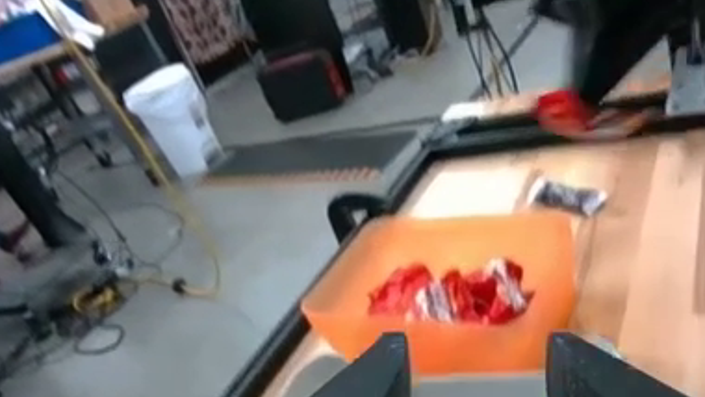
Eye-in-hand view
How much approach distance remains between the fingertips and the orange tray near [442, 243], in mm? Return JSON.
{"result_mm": 385}
